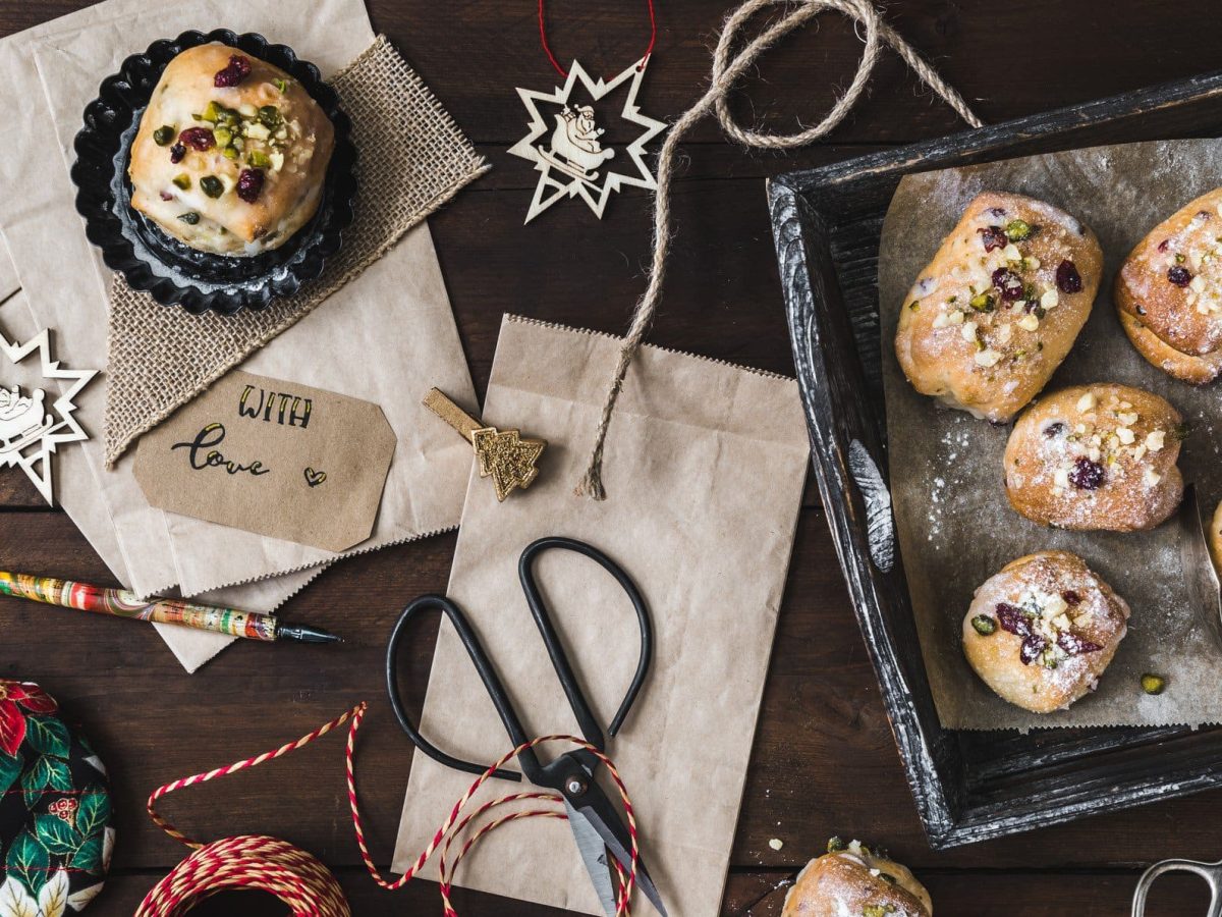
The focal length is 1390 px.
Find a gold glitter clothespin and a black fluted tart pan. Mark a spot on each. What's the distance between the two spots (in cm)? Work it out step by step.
Gold glitter clothespin: pixel (491, 446), depth: about 51.9 cm
Black fluted tart pan: pixel (172, 255), depth: about 51.4 cm
Offset across the image: about 13.8 cm
Depth offset = 51.9 - 51.4 = 0.5 cm
Straight-line distance = sqrt(offset across the image^2 + depth offset^2) = sqrt(13.8^2 + 0.5^2) = 13.8 cm
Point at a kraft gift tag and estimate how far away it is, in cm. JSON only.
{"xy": [271, 460], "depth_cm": 52.9}
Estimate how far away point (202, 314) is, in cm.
52.4
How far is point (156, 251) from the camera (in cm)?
51.4
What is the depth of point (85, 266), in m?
0.528
